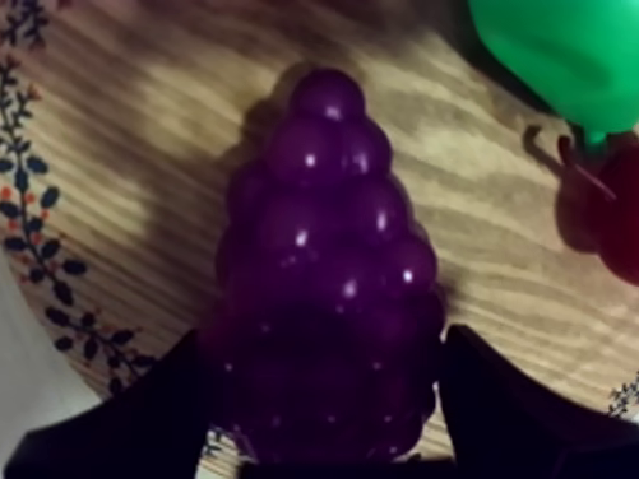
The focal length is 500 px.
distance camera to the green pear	9.3 cm
